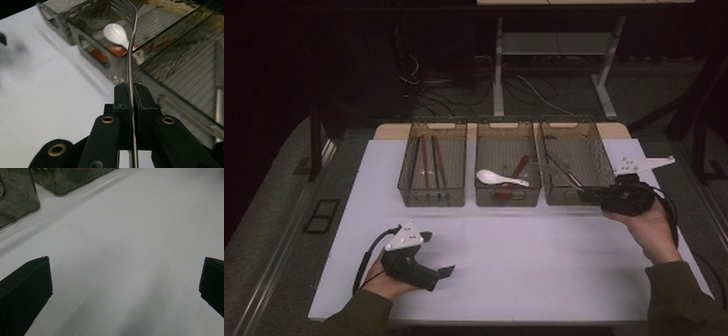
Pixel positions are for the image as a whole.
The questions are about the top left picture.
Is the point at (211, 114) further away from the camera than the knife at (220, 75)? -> no
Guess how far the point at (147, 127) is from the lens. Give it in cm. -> ~7.4 cm
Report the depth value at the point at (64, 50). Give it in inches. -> ~13.4 in
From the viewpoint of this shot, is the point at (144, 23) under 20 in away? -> yes
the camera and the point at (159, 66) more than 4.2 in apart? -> yes
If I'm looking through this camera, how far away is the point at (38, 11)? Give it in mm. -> ~486 mm
